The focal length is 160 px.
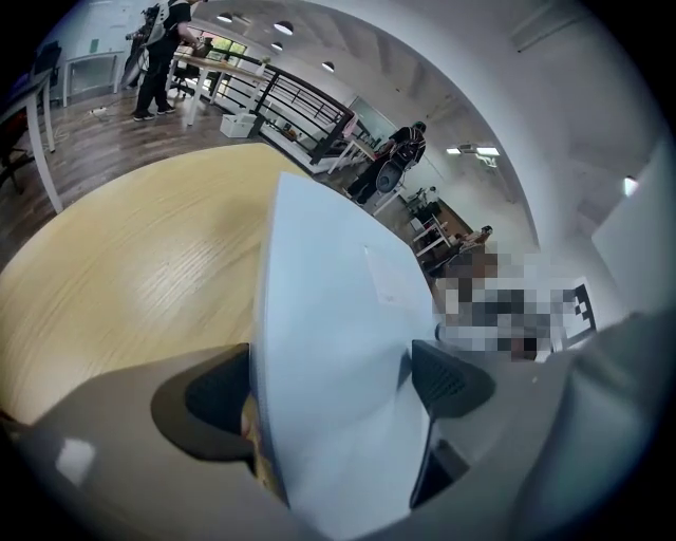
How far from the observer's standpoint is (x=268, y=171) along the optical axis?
245 millimetres

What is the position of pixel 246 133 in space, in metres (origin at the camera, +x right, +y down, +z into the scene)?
(-1.173, -1.792, 1.579)

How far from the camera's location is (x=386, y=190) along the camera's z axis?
2.069 meters

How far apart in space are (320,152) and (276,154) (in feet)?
7.422

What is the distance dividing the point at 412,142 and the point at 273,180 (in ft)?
7.787

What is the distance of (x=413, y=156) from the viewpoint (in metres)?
1.773

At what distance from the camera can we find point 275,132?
1996 mm

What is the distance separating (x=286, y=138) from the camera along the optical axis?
2103mm

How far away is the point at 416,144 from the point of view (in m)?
1.679

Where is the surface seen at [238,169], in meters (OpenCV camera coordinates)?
(-0.150, -0.153, 0.202)

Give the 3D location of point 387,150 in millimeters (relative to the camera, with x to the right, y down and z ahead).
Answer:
(737, -1666, 1895)

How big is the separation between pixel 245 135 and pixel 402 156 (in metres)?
2.136

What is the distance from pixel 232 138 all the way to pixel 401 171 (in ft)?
7.445

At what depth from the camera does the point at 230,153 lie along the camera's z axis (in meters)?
0.203

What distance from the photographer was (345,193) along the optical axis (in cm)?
256.5

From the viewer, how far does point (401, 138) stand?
1.722 metres
